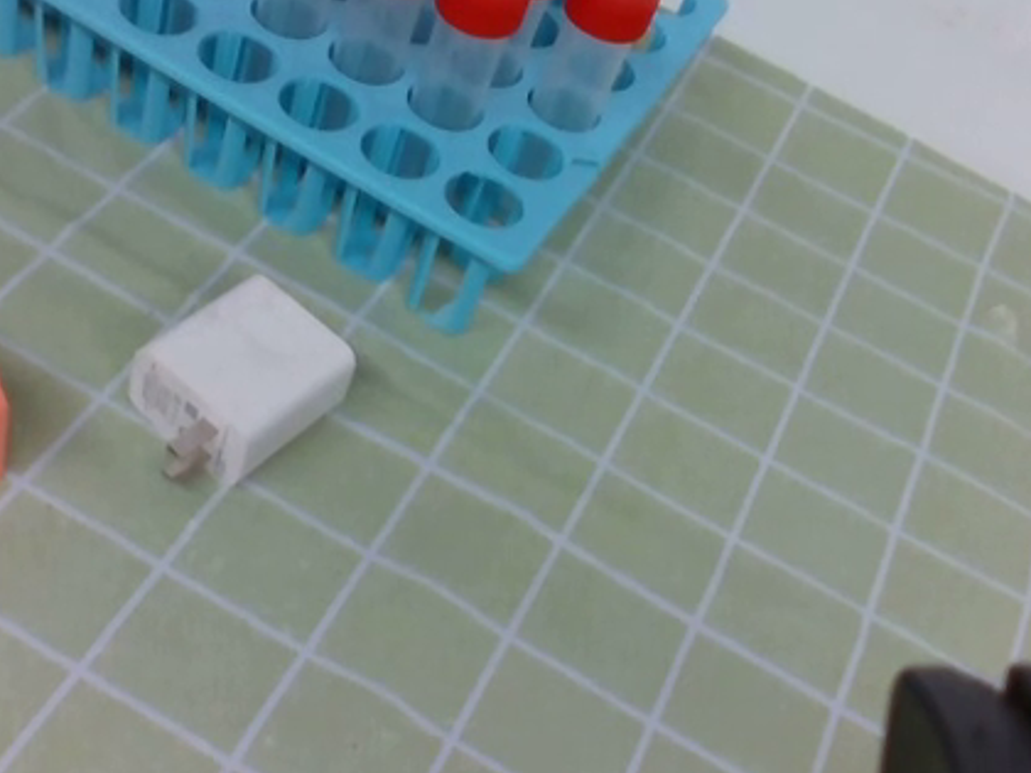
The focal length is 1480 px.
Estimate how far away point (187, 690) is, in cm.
39.8
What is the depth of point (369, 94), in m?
0.493
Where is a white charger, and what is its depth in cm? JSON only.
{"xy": [244, 374], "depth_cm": 43.4}
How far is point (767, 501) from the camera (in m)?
0.491
